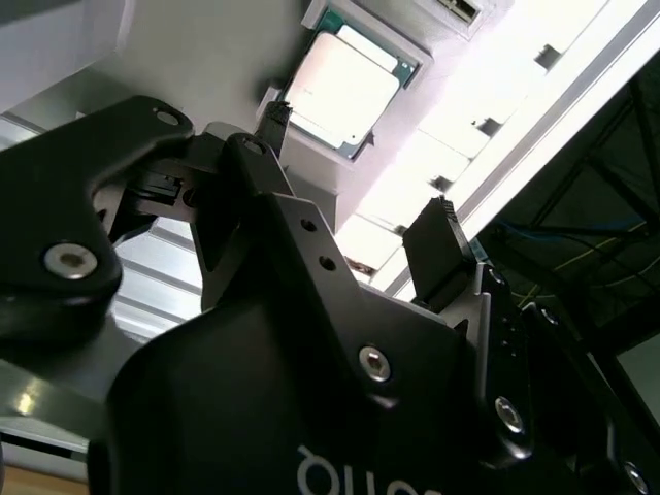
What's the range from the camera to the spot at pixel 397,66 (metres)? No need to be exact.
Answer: 0.18m or so.
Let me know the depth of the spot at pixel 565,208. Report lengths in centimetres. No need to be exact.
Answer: Looks like 117cm.
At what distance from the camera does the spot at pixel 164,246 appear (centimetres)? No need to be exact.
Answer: Roughly 27cm from the viewpoint.
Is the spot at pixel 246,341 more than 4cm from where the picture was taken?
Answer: yep
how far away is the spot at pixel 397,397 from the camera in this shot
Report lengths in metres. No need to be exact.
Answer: Its depth is about 0.07m.
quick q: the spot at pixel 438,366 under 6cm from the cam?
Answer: nope
